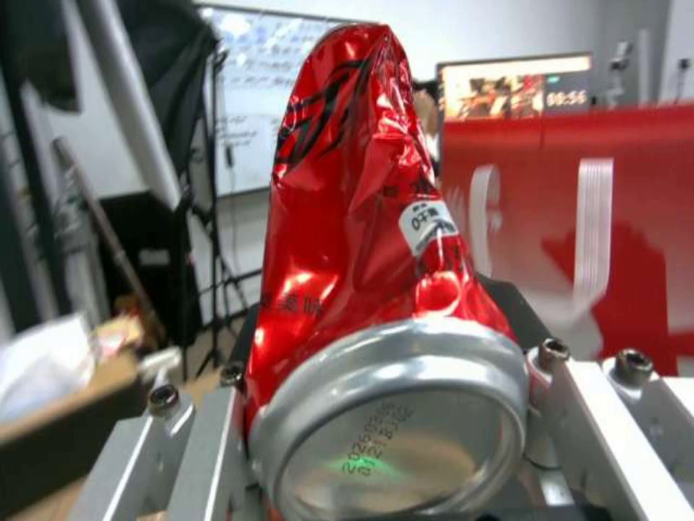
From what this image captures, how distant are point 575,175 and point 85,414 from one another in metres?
0.567

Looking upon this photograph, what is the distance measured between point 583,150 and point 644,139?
0.040 m

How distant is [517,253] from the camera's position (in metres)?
0.359

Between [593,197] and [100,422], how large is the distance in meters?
0.563

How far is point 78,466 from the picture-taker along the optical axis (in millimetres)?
436

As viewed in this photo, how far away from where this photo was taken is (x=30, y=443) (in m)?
0.400

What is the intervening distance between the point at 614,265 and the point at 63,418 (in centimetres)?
59.3

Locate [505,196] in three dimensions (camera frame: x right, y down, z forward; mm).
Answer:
(162, -54, 354)

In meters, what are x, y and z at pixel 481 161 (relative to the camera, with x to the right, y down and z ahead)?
(0.142, -0.083, 0.365)

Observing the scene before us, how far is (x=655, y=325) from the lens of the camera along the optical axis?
0.293 m

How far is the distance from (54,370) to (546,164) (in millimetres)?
595

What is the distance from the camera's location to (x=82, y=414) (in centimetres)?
43.2

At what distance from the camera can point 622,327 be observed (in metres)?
0.309

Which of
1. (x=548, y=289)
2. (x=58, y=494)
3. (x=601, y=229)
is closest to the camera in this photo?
(x=601, y=229)

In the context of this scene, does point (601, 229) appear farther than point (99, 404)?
No

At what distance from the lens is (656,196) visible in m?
0.275

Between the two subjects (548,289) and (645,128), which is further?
(548,289)

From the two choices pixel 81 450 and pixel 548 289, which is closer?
pixel 548 289

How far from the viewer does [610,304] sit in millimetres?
311

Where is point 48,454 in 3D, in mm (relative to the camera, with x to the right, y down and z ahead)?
(-343, 162, 413)

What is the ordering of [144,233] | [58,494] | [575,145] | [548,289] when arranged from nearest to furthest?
[575,145], [548,289], [58,494], [144,233]

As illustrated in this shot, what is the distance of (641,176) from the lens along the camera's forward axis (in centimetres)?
27.8

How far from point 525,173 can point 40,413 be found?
22.69 inches
